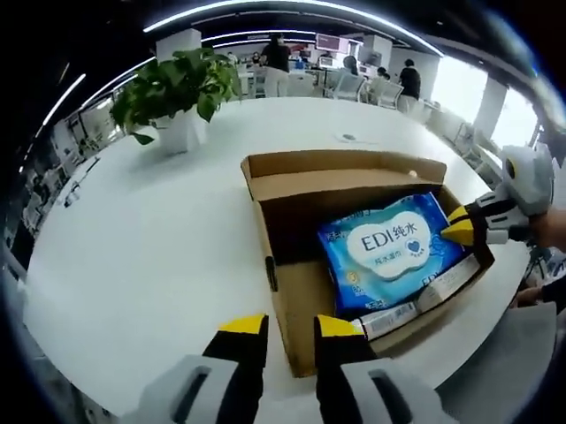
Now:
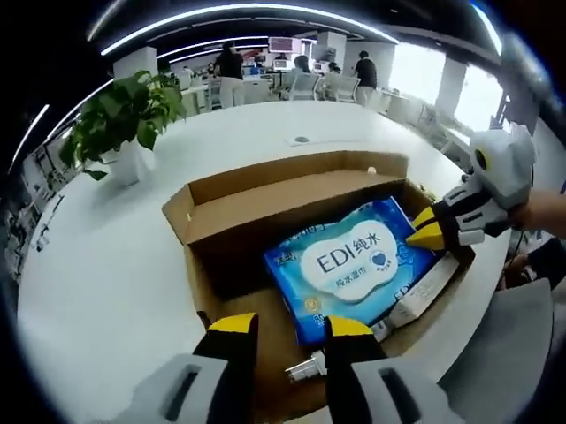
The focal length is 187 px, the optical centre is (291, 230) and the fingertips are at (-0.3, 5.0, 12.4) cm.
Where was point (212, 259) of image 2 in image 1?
[274, 223]
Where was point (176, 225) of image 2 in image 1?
[249, 182]
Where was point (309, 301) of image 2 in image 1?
[350, 274]
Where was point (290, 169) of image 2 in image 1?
[342, 160]
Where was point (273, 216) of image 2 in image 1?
[329, 194]
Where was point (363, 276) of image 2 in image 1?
[398, 258]
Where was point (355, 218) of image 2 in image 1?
[397, 208]
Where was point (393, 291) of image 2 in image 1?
[422, 277]
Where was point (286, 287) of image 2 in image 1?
[333, 258]
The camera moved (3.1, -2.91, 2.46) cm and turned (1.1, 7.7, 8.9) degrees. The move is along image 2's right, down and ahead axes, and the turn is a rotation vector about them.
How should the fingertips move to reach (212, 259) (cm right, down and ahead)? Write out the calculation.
In image 1: (274, 223)
Lens distortion: too large to triangulate
Depth by eye ≈ 16.7 cm
Right of the camera ≈ -7.6 cm
Down from the camera ≈ 2.8 cm
From the fingertips = (right, down, depth) - fingertips = (-7.6, 2.8, 16.7) - (-0.3, 5.0, 12.4) = (-7.3, -2.2, 4.3) cm
Between the fingers? no
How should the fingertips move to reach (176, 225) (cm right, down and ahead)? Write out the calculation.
In image 1: (249, 182)
Lens distortion: too large to triangulate
Depth by eye ≈ 14.3 cm
Right of the camera ≈ -10.2 cm
Down from the camera ≈ -0.4 cm
From the fingertips = (right, down, depth) - fingertips = (-10.2, -0.4, 14.3) - (-0.3, 5.0, 12.4) = (-9.9, -5.4, 1.9) cm
Between the fingers? no
